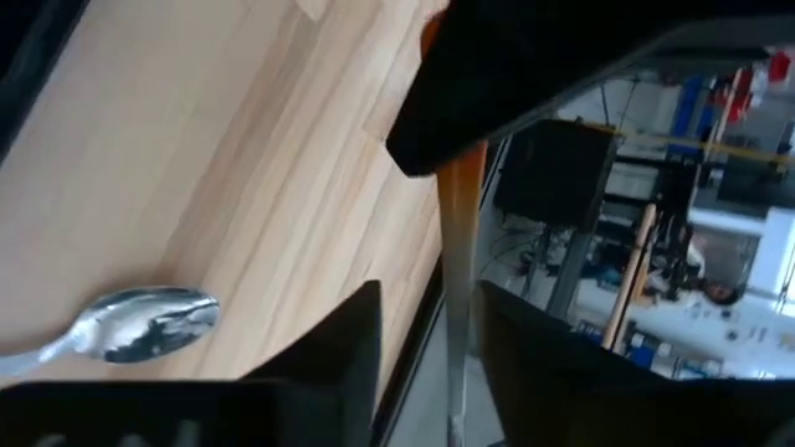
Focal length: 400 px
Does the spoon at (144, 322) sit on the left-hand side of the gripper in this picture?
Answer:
Yep.
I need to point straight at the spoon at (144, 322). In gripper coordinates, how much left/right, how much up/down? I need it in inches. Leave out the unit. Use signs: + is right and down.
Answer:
-5.2, 2.2
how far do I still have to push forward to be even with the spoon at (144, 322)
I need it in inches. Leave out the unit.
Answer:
2.7
